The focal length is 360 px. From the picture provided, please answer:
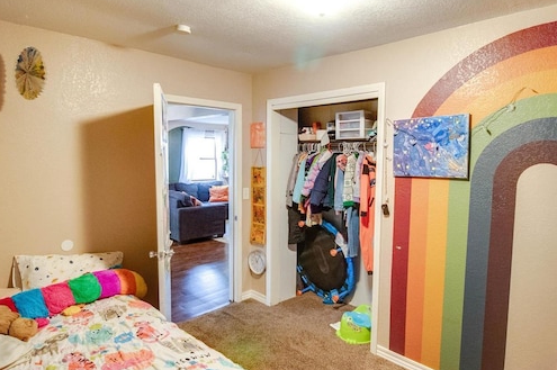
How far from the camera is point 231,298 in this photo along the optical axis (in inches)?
145

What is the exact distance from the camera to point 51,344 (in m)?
1.78

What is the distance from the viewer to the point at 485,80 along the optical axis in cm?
216

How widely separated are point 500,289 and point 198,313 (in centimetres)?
248

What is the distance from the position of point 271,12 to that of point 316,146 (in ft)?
5.73

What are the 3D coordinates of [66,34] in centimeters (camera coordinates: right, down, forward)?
(-143, -101, 242)

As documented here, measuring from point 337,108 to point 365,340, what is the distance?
2.18 metres

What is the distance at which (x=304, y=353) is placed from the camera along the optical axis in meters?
2.69

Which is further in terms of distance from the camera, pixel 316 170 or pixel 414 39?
pixel 316 170

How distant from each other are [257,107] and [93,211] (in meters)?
1.78

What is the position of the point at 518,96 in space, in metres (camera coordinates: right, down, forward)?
(1.32, -0.49, 2.05)

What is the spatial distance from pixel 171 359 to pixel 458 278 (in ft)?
5.80

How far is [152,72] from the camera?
2.89 meters

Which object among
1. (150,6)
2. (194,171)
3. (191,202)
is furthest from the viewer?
(194,171)

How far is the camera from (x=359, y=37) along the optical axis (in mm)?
2474

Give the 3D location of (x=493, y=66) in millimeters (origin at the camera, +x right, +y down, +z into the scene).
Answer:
(1236, -679, 2132)

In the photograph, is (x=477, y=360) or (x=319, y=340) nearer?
(x=477, y=360)

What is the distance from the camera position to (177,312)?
3.40 meters

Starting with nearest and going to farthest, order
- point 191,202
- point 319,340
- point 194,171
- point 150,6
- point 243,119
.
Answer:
point 150,6
point 319,340
point 243,119
point 191,202
point 194,171

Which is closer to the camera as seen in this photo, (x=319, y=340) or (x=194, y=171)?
(x=319, y=340)

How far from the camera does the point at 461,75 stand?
88.7 inches

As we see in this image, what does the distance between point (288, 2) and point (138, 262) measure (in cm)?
220

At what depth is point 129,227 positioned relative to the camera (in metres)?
2.82
